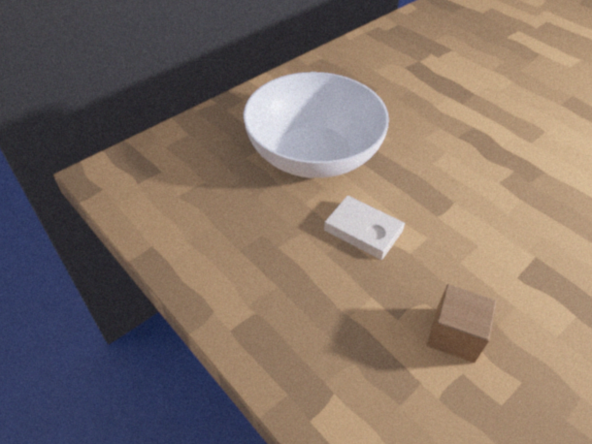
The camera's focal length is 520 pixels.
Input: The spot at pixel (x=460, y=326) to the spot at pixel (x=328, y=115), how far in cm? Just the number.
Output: 30.2
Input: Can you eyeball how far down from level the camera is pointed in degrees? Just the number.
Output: 49
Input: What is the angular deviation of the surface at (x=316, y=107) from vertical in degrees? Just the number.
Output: 44
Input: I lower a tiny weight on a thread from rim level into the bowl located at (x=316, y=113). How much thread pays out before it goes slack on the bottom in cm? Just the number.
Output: 4.9
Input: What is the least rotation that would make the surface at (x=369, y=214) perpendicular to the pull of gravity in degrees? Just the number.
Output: 0
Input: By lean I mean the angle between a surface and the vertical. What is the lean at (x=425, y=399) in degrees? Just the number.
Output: 90
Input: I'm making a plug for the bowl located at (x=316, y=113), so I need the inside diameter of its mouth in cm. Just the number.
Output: 14.6
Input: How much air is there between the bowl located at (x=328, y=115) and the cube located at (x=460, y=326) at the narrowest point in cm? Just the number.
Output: 15.0
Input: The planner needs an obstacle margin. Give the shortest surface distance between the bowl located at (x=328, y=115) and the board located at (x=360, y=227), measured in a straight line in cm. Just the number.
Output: 2.3
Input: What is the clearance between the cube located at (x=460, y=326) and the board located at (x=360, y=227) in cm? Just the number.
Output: 6.7
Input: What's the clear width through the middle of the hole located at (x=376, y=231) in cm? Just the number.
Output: 1.9
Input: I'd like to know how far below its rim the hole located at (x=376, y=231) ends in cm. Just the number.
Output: 0.4
